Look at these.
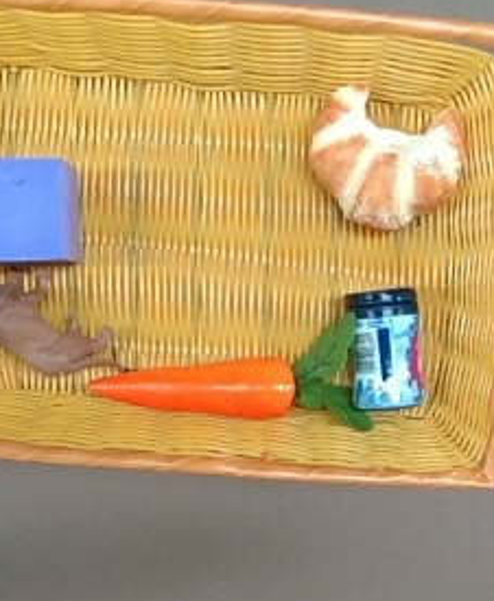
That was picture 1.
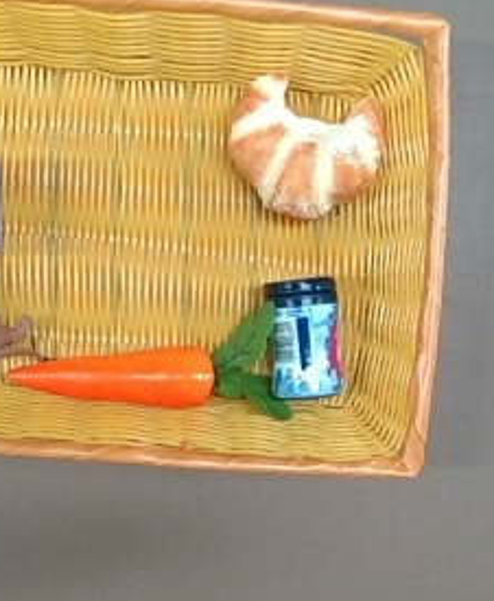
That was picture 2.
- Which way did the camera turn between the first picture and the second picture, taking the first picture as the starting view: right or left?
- right
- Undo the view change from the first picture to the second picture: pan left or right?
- left
